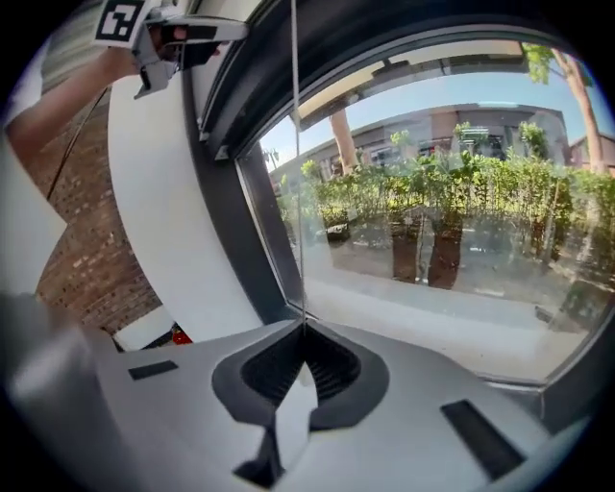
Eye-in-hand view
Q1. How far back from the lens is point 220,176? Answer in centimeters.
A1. 36.9 cm.

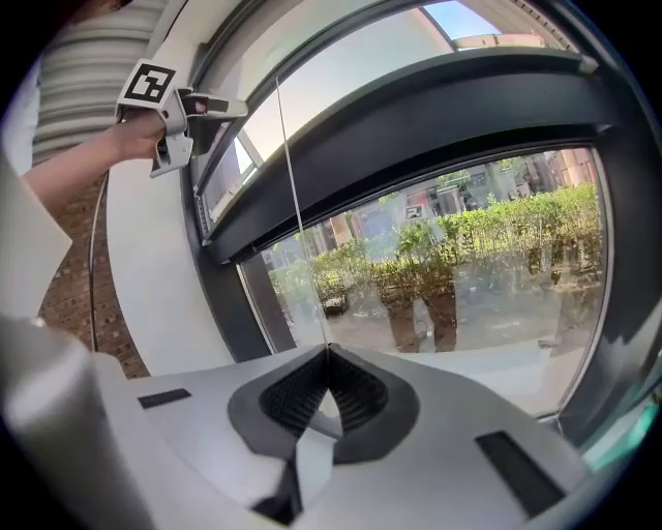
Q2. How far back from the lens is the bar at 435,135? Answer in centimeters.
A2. 9.9 cm.

